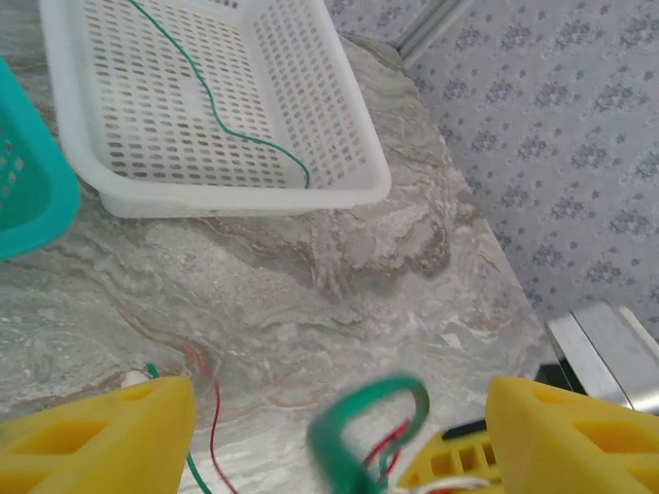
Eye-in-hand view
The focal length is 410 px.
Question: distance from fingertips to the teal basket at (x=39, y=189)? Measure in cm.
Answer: 20.7 cm

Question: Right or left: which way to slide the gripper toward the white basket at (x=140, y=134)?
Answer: left

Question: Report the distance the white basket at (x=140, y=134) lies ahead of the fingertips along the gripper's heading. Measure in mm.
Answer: 297 mm

